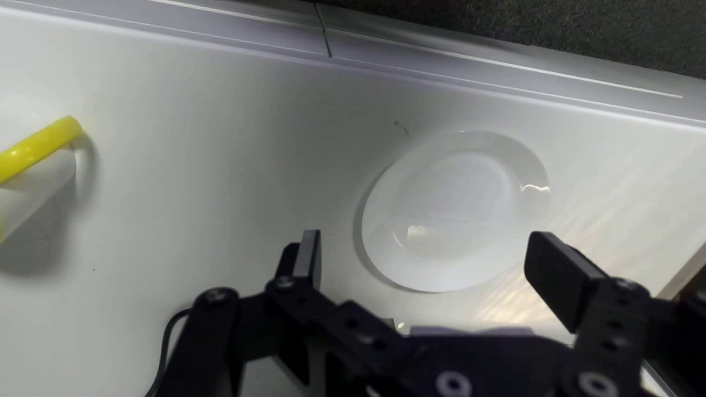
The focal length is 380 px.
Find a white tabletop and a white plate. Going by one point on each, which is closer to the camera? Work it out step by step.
White tabletop: pixel (221, 138), depth ≈ 32.5 cm
White plate: pixel (457, 215), depth ≈ 39.0 cm
Depths: 32.5 < 39.0
Answer: white tabletop
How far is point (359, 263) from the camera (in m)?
0.409
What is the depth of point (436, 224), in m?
0.391
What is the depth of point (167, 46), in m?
0.285
